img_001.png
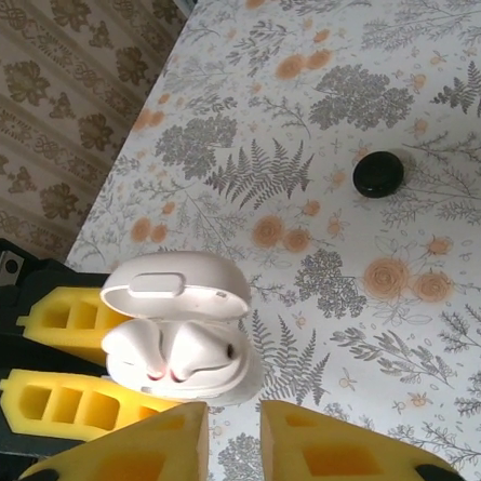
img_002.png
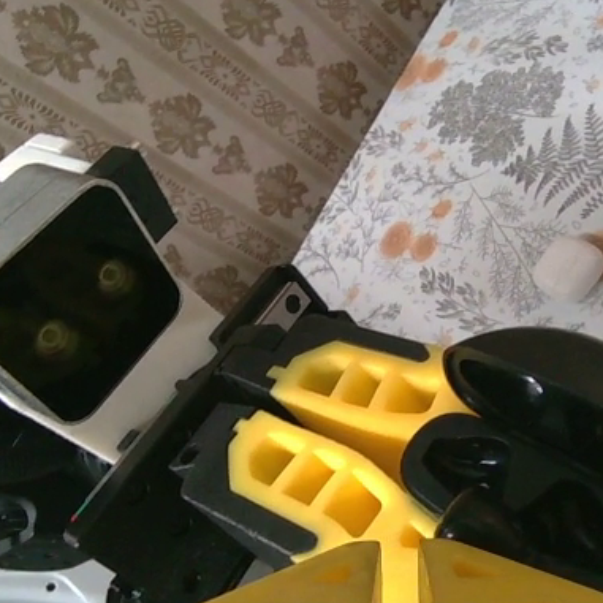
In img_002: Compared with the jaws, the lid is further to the right in the image.
